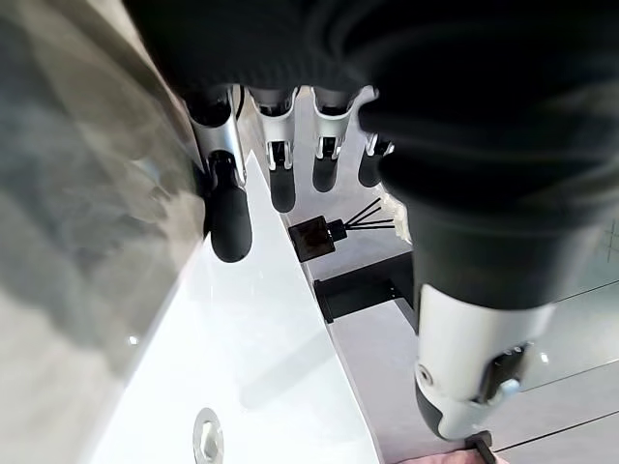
- farther from camera (the point at (514, 388) vs the point at (342, 390)): the point at (342, 390)
- measured depth of the point at (171, 129): 101 mm
- camera proximity the point at (177, 449) vs the point at (231, 24): the point at (231, 24)
- far object the point at (337, 391) vs the point at (211, 223): the point at (337, 391)
- distance from the point at (337, 391) to the point at (231, 24): 438 mm
- d(the point at (177, 449), the point at (211, 223)): 249 mm
